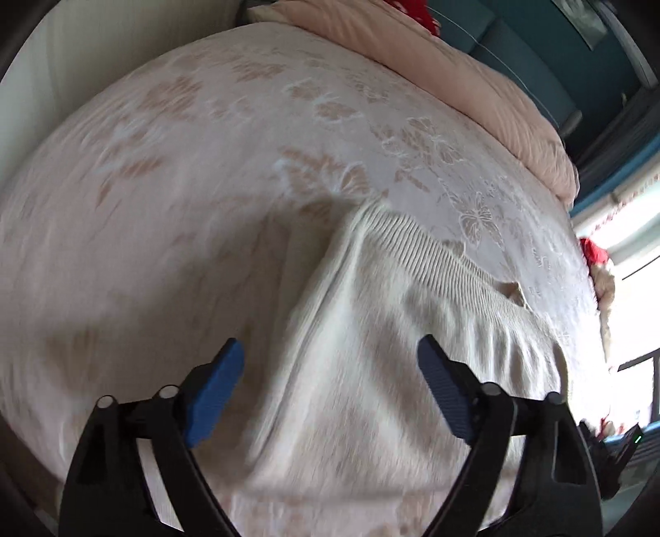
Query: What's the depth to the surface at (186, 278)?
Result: ~0.168 metres
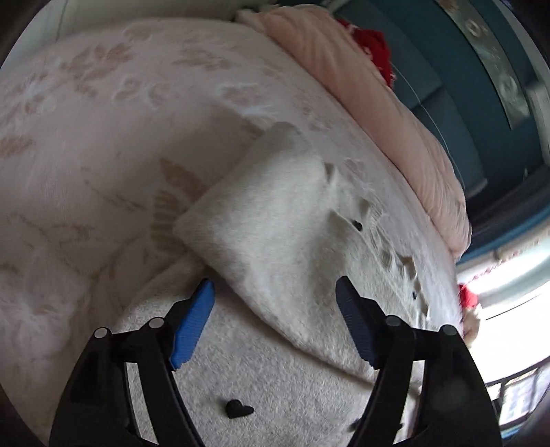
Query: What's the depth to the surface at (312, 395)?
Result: ~0.142 metres
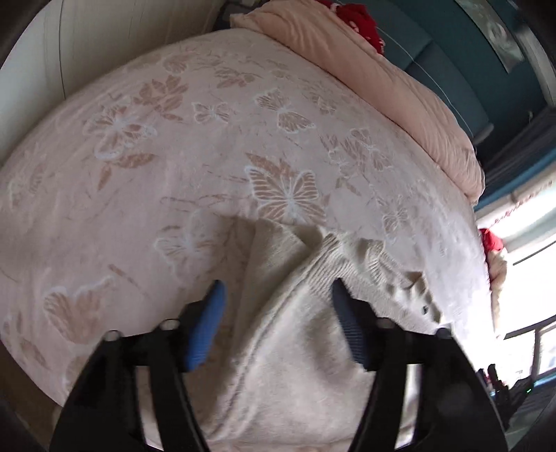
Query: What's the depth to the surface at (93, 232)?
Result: ~0.153 metres
